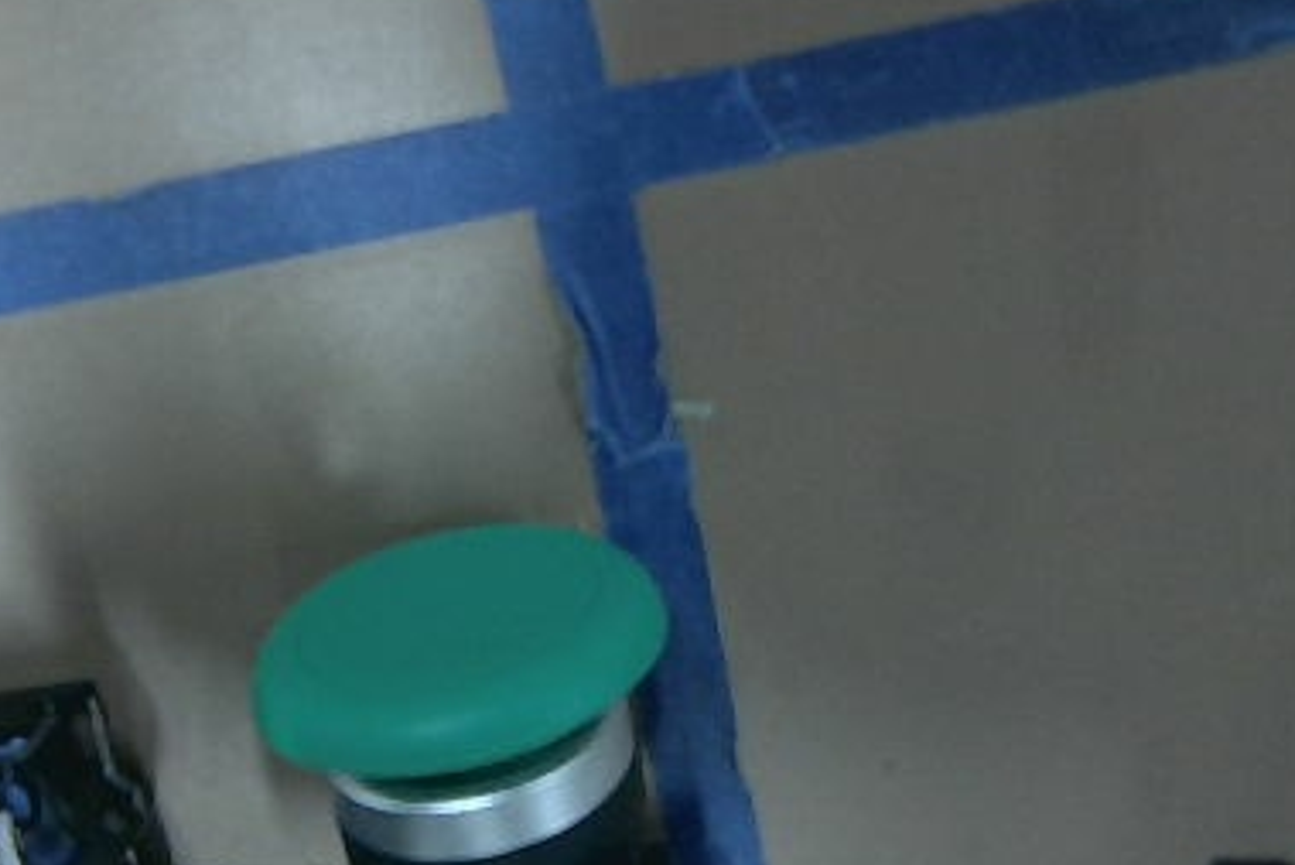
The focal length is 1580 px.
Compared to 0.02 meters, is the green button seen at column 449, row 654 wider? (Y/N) Y
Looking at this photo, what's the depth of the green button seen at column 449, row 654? It's 14.4 centimeters away.
